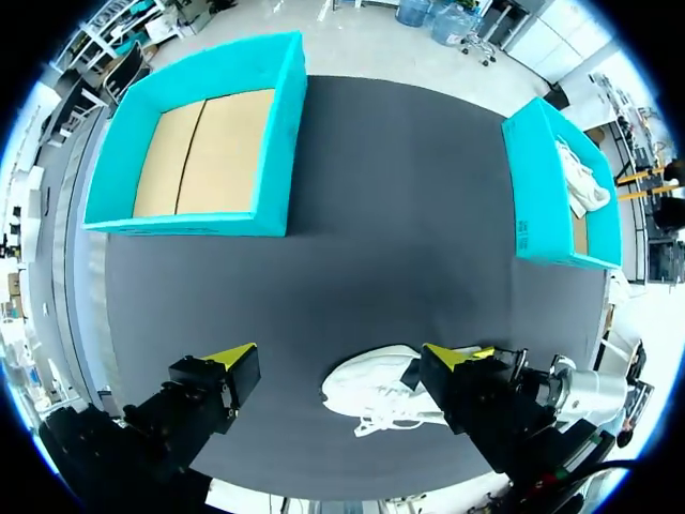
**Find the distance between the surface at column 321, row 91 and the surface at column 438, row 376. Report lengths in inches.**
about 17.5 inches

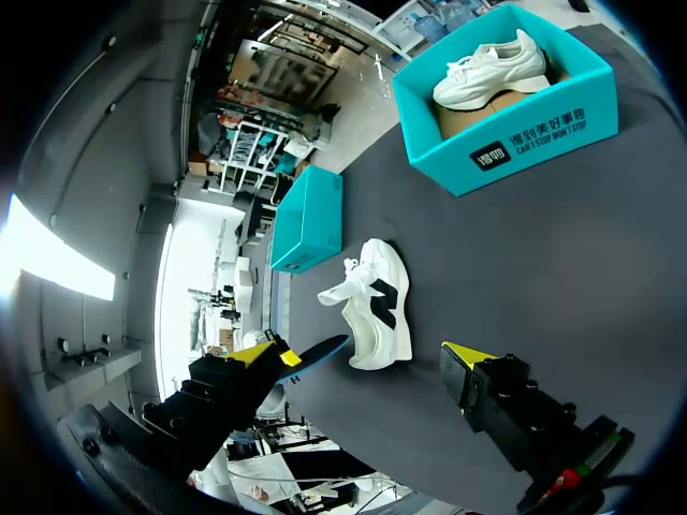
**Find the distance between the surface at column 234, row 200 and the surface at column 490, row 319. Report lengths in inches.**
about 185.4 inches

